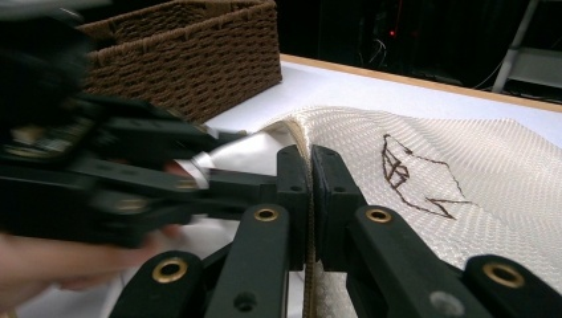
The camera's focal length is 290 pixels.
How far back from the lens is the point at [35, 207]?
0.097 m
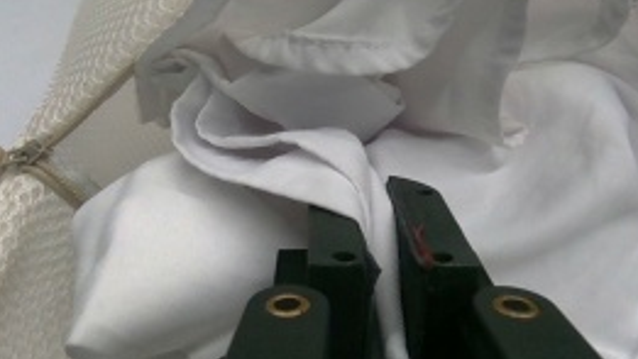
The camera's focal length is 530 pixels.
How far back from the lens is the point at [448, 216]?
0.093 m
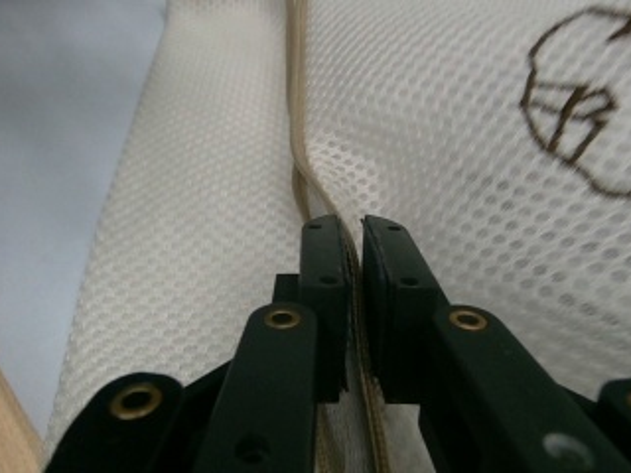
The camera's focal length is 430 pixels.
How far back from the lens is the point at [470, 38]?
0.114 m
